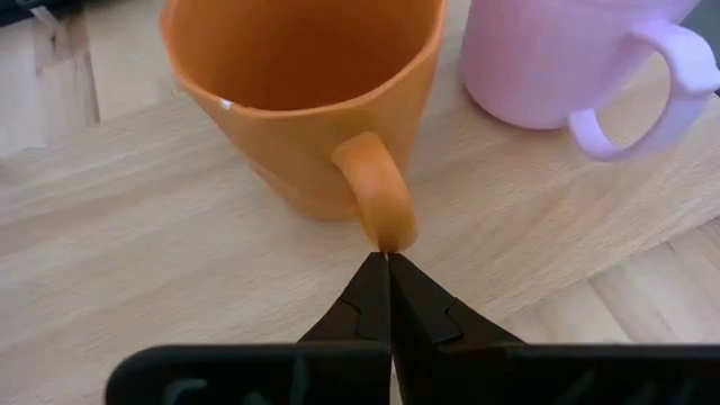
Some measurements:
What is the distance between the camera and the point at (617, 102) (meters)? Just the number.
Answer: 0.208
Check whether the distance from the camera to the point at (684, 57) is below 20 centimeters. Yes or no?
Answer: yes
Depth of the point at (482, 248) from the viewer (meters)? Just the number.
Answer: 0.181
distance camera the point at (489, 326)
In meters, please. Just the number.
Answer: 0.065
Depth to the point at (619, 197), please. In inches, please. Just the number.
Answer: 7.3
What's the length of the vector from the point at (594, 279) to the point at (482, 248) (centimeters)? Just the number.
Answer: 8.2
